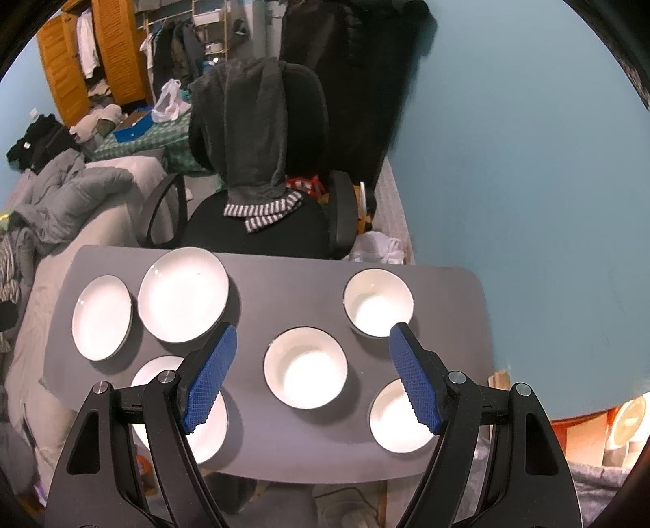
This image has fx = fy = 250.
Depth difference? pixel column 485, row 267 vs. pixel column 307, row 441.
120 mm.
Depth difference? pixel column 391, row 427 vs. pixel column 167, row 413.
228 mm.
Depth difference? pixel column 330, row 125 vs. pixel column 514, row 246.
549 mm.
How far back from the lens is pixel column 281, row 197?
737 mm.
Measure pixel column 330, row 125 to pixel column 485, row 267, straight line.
767 mm.
